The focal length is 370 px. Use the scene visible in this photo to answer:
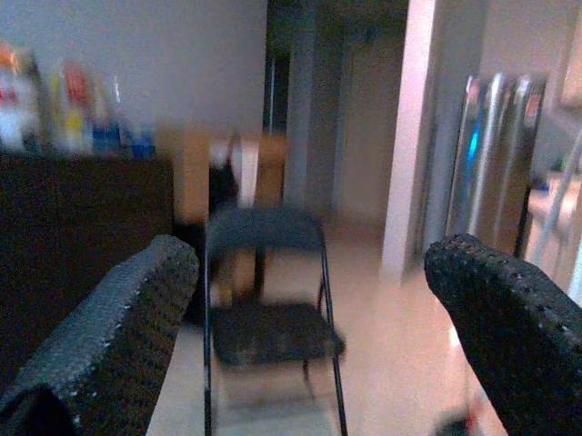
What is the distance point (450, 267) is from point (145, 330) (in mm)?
71

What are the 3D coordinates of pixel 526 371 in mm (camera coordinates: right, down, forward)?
(43, 28, 66)

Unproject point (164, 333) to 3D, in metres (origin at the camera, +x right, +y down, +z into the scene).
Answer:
(-0.027, 0.026, 0.079)

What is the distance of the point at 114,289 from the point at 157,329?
0.043ft

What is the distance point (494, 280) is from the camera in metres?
0.08

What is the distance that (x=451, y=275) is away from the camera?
9.1 centimetres

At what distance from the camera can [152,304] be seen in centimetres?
7.3

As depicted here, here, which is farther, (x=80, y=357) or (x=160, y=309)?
(x=160, y=309)

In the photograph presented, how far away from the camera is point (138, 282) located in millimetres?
70

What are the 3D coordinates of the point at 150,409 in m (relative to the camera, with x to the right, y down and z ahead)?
(-0.029, 0.040, 0.076)

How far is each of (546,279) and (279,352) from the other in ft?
3.00

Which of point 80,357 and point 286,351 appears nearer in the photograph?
point 80,357

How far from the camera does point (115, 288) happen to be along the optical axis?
69 millimetres

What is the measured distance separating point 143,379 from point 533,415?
7.1cm

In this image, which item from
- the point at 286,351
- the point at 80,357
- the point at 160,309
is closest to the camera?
the point at 80,357

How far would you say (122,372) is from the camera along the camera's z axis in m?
0.06

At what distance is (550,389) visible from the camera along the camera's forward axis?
0.203 ft

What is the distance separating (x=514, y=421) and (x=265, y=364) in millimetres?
908

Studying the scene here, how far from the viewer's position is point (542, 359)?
63 millimetres

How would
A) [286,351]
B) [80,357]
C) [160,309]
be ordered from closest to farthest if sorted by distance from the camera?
1. [80,357]
2. [160,309]
3. [286,351]

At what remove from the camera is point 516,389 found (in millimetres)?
69

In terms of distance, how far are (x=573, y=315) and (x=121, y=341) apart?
75 mm
